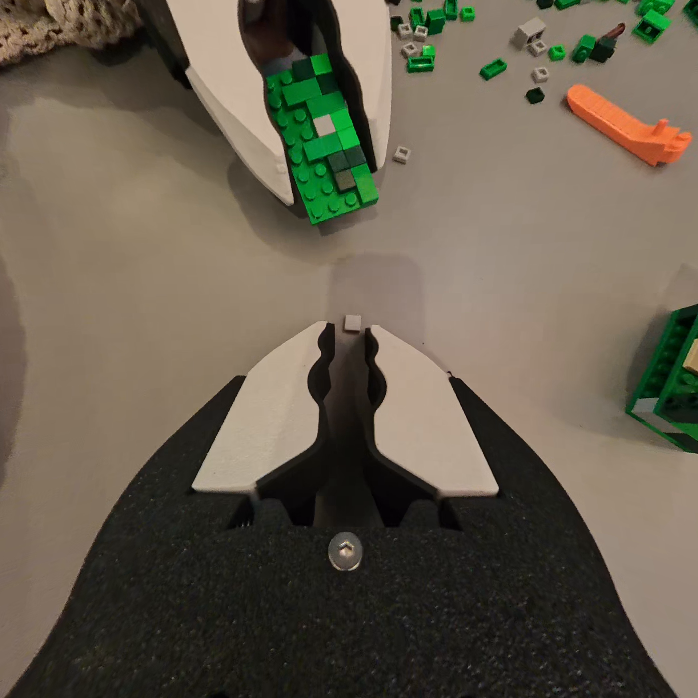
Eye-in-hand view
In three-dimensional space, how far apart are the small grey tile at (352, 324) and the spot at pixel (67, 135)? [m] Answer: 0.200
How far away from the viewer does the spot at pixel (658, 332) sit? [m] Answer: 0.152
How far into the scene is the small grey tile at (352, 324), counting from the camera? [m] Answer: 0.147
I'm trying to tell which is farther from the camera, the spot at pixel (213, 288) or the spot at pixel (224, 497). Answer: spot at pixel (213, 288)
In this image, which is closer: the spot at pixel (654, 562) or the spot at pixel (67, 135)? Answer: spot at pixel (654, 562)
